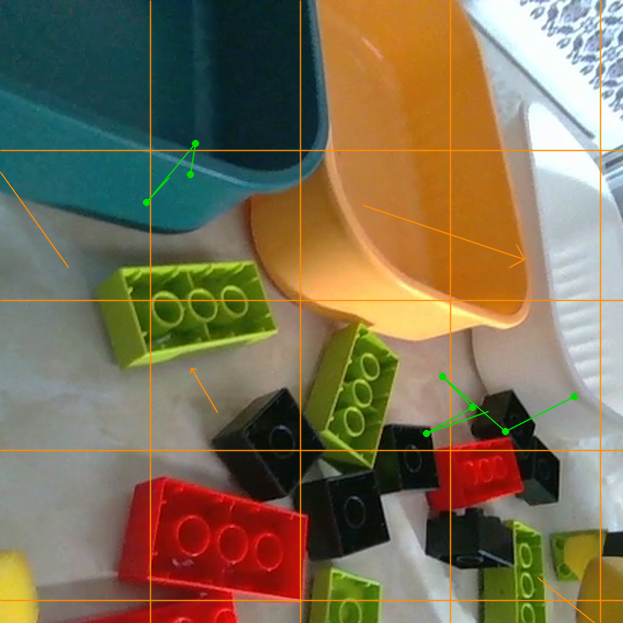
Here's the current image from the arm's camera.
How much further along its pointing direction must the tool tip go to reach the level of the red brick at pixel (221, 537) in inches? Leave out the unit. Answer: 3.5
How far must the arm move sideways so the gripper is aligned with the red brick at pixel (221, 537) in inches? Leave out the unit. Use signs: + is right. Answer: -1.1
